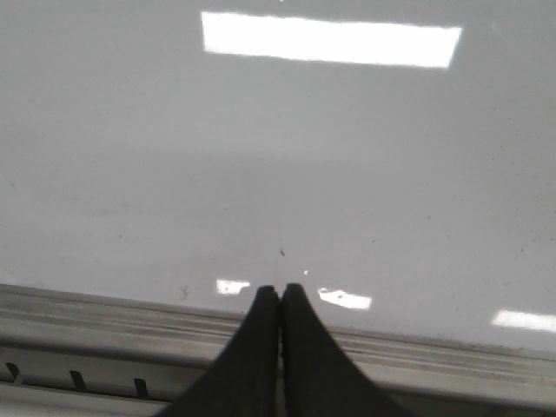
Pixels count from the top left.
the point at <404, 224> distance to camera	0.223 m
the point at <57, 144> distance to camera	0.228 m
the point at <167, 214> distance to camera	0.225 m
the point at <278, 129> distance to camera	0.229 m
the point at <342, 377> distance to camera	0.073 m
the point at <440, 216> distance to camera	0.223 m
